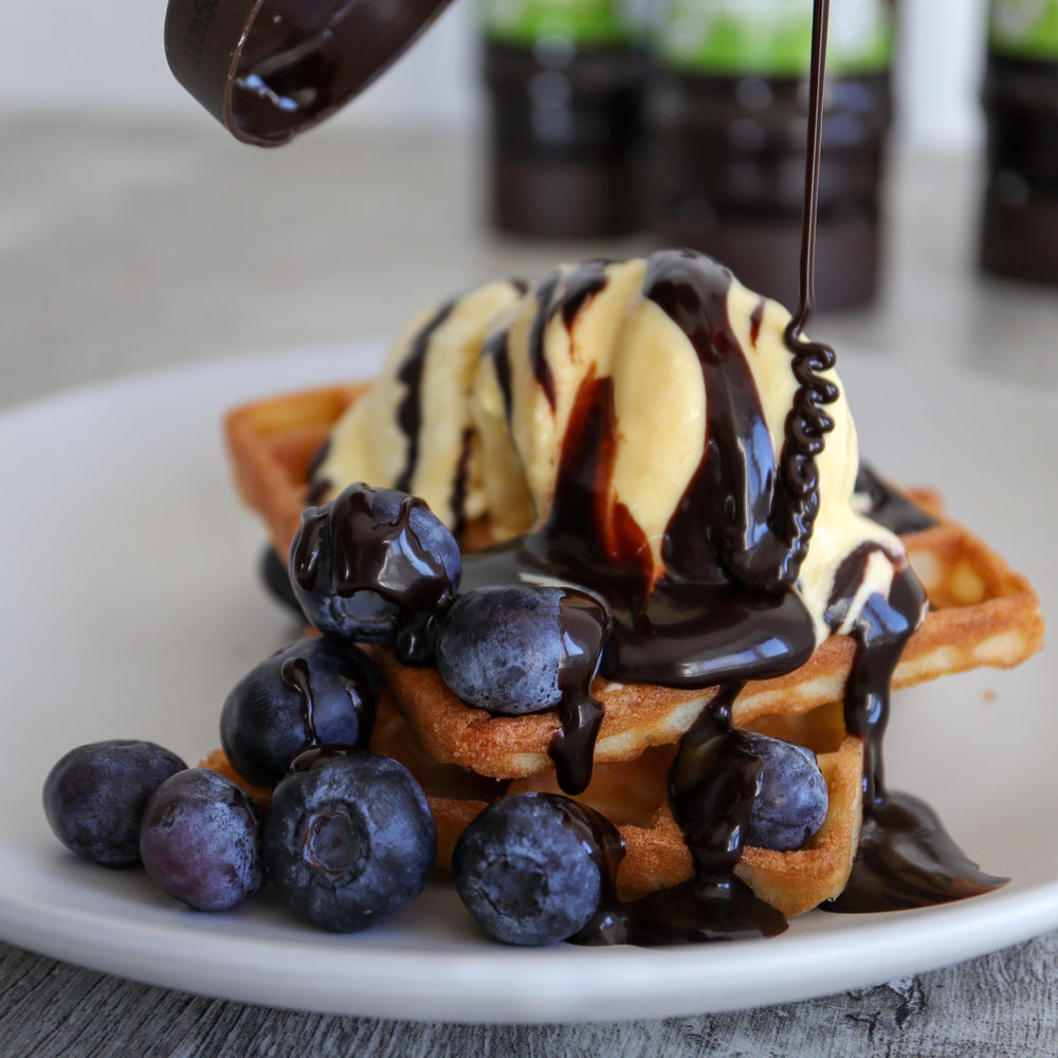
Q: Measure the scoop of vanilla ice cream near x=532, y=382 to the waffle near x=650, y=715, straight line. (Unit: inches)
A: 1.8 inches.
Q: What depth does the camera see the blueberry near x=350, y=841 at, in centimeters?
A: 20.6 centimeters.
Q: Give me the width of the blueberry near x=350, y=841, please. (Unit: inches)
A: 0.7 inches.
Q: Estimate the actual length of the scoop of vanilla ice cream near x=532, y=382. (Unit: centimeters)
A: 5.6 centimeters.
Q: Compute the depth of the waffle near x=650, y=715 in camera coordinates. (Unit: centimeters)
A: 22.6 centimeters.
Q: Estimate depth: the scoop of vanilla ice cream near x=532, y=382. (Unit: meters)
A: 0.249 meters.
